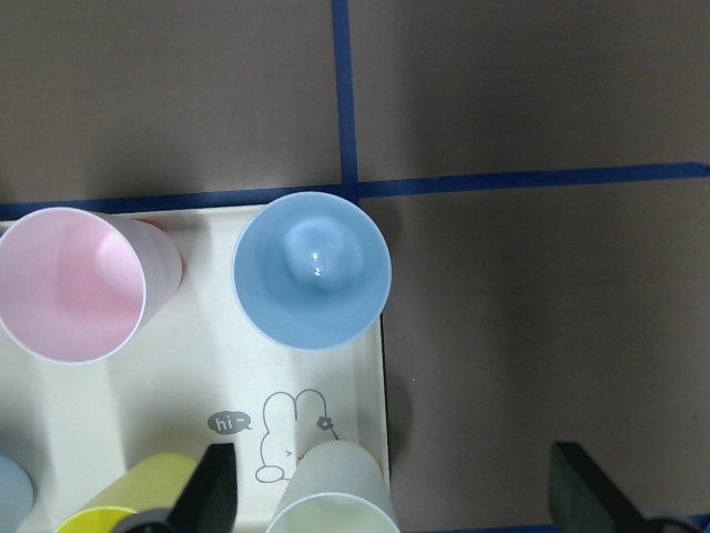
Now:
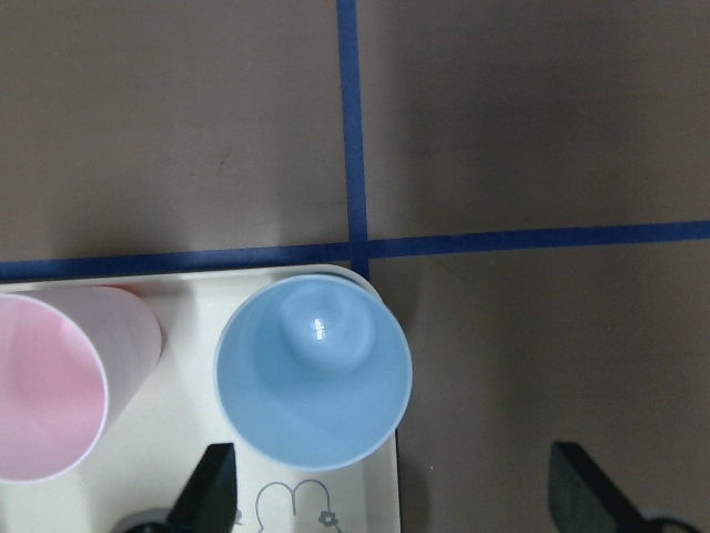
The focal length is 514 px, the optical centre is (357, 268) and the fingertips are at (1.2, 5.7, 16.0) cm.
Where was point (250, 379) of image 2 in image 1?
[260, 288]
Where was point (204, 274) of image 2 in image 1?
[218, 210]
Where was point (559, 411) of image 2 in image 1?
[527, 330]
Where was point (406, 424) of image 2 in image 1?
[391, 340]
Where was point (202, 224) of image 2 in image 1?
[215, 169]
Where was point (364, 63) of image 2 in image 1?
[354, 29]
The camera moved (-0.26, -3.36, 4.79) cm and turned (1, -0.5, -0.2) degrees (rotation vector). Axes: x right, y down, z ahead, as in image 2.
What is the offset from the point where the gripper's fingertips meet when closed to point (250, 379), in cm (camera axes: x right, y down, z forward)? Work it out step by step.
Same point in image 1: (260, 288)
Lens distortion: small
Without the rotation = (260, 288) rotated by (-1, 0.5, 0.2) degrees = (264, 297)
Shift in y = 297 - 379 = -82 px
Pixels from centre = 297 - 268 = 29 px
Depth = (focal length * move down - pixels from centre * move ahead) / shift = (514 * (-3.36) - 29 * 4.79) / (-82) = (-1727.04 - 138.91) / (-82) = -1865.95 / (-82) = 22.8 cm
Right of the camera = (x - centre x) * depth / focal length = (250 - 357) * 22.8 / 514 = -4.7 cm
Down from the camera = (y - centre y) * depth / focal length = (379 - 268) * 22.8 / 514 = 4.9 cm
Offset = (right, down, depth) - fingertips = (-4.7, 4.9, 22.8) - (1.2, 5.7, 16.0) = (-5.9, -0.8, 6.8) cm
Between the fingers? no
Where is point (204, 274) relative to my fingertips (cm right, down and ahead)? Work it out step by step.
Same point in image 1: (218, 210)
Lens distortion: small
Without the rotation = (218, 210) rotated by (-1, 0.5, 0.2) degrees = (223, 219)
Shift in y = 219 - 274 = -55 px
Pixels from centre = 219 - 268 = -49 px
Depth = (focal length * move down - pixels from centre * move ahead) / shift = (514 * (-3.36) - (-49) * 4.79) / (-55) = (-1727.04 - (-234.71)) / (-55) = -1492.33 / (-55) = 27.1 cm
Right of the camera = (x - centre x) * depth / focal length = (204 - 357) * 27.1 / 514 = -8.1 cm
Down from the camera = (y - centre y) * depth / focal length = (274 - 268) * 27.1 / 514 = 0.3 cm
Offset = (right, down, depth) - fingertips = (-8.1, 0.3, 27.1) - (1.2, 5.7, 16.0) = (-9.3, -5.4, 11.1) cm
Between the fingers? no
